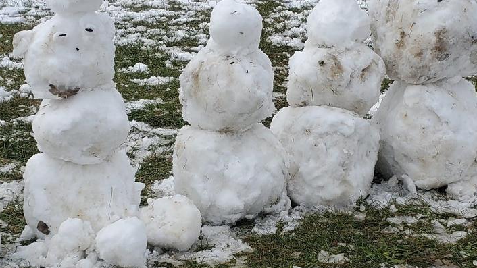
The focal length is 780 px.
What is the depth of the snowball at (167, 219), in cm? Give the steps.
Edges: (139, 216), (201, 216)
Real size ≈ 31.0 cm
Size in pixels = 201 - 139 = 62 px
Distance from the camera = focal length × real size / size in pixels = 780 × 31.0 / 62 = 390.0 cm
